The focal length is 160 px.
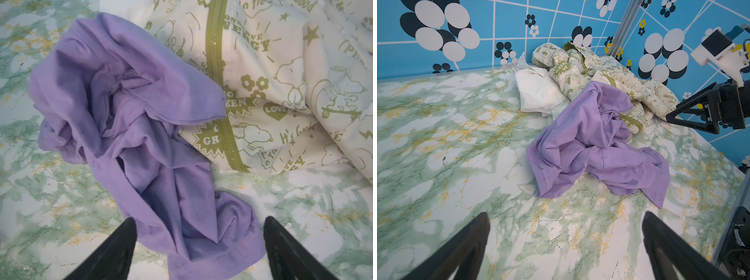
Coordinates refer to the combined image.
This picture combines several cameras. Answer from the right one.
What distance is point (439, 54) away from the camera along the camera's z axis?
1.423ft

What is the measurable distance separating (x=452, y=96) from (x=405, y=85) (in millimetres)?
109

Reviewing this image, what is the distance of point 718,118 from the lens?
242mm

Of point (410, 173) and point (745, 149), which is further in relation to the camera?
point (745, 149)

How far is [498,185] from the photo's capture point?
0.323 meters

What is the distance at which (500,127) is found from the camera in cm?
39.5

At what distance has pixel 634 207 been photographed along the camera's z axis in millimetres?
374

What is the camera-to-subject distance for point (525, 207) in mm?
316

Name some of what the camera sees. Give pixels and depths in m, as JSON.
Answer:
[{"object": "worktop", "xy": [416, 158], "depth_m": 0.311}, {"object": "cloth", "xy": [588, 150], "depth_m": 0.336}]

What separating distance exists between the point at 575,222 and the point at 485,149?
0.242 m

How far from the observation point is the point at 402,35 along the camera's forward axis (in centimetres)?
36.9

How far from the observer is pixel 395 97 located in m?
0.364

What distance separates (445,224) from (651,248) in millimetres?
313

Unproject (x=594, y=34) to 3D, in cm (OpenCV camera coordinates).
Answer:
(14.1, -45.1, 68.7)

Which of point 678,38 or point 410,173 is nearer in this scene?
point 410,173

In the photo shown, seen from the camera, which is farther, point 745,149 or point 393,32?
point 745,149

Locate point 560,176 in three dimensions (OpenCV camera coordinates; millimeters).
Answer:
(-4, 74, 349)

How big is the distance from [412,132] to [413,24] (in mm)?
248
